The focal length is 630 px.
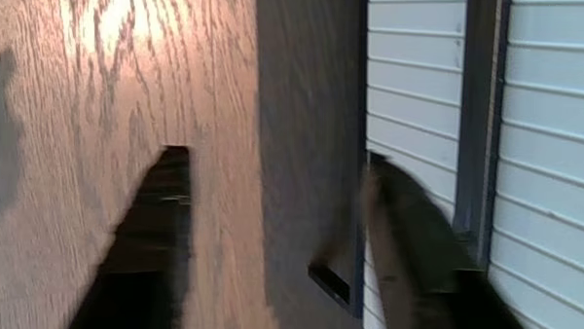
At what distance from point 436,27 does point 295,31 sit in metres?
0.204

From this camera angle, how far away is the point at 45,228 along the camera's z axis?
1.767 ft

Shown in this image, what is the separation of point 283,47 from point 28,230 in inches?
11.33

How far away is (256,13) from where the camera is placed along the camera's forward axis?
576mm

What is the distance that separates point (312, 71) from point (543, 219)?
1.029ft

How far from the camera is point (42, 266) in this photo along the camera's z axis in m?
0.545

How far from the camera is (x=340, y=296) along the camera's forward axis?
1.967 feet

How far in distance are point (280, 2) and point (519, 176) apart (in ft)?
1.002

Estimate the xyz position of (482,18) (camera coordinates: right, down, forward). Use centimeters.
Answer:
(10.2, -7.9, 35.8)

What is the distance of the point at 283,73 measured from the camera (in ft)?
1.969

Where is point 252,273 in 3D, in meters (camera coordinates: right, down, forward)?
(-0.042, 0.111, 0.633)

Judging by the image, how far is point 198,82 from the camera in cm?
56.7

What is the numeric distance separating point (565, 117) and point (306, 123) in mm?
320

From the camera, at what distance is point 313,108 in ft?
2.039

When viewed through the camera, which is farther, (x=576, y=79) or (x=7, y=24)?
(x=7, y=24)

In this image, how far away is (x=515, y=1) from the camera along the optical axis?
34.8cm

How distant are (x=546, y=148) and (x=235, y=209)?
33.4 centimetres

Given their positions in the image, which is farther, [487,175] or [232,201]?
[232,201]

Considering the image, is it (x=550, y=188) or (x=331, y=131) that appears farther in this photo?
(x=331, y=131)

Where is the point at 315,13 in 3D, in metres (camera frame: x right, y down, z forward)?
(0.020, -0.141, 0.600)

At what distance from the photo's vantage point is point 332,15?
607 millimetres
